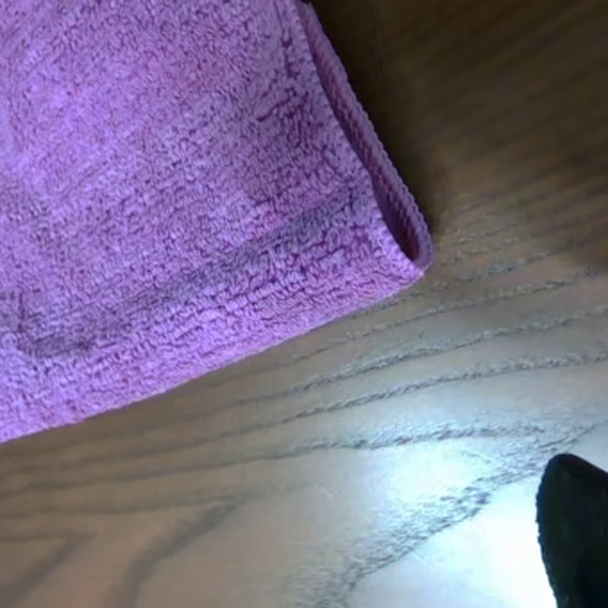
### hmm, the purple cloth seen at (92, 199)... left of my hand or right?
left

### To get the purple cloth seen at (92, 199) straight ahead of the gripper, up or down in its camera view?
up

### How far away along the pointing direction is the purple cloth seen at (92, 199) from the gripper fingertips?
approx. 4.2 inches

